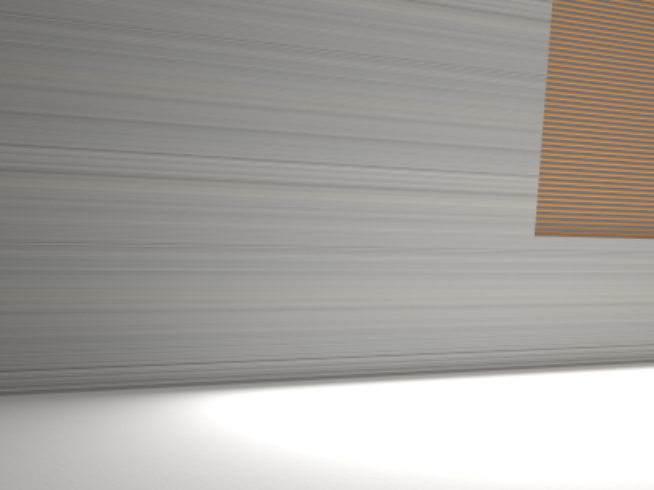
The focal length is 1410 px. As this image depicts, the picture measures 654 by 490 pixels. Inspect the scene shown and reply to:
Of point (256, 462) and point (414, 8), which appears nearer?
point (256, 462)

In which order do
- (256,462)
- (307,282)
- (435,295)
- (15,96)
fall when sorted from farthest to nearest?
(435,295)
(307,282)
(15,96)
(256,462)

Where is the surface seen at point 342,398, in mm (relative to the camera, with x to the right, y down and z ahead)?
(66, 635, 5935)

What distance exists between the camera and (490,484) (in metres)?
4.66

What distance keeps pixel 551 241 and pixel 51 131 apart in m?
2.79

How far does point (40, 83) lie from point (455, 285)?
234cm

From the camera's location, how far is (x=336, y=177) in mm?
6269

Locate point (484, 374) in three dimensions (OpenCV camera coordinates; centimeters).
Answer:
(76, 62, 682)

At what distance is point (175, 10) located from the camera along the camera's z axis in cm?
570

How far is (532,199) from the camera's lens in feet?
22.9

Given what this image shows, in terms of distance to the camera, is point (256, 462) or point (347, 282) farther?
point (347, 282)

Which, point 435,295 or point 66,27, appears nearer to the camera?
point 66,27

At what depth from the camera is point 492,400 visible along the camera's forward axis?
20.2ft

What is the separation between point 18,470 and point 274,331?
6.41 ft

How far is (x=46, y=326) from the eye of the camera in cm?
553

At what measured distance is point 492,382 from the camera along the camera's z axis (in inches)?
260

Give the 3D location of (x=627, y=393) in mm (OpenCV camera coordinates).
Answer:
(1393, 683, 6597)

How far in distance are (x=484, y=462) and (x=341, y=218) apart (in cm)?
167

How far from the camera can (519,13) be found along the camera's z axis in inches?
268

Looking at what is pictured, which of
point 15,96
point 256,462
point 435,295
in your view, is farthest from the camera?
point 435,295

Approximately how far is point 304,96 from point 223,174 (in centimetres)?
53

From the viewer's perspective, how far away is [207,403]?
5618 millimetres

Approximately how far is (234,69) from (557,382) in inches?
87.0
